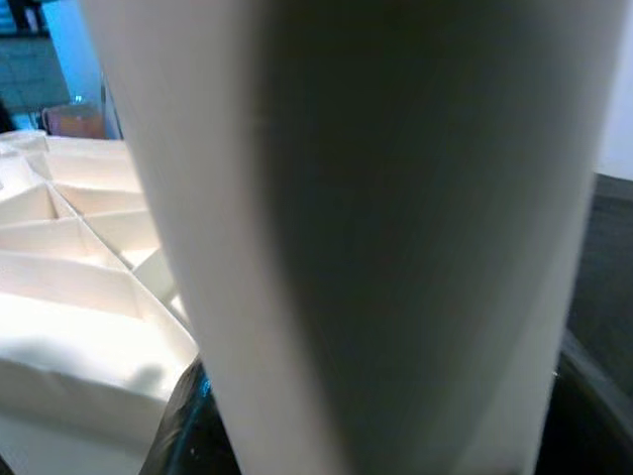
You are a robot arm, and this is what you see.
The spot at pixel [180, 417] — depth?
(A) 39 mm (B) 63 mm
B
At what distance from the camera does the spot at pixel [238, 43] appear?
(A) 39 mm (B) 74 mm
A
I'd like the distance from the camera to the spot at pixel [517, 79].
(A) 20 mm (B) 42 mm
B
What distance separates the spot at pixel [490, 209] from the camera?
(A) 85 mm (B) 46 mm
B
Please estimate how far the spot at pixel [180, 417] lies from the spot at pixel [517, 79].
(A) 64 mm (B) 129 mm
A
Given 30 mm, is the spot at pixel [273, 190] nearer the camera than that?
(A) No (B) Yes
A
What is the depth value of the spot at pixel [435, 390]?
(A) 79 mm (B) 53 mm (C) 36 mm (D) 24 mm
B
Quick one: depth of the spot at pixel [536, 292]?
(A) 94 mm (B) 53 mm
B
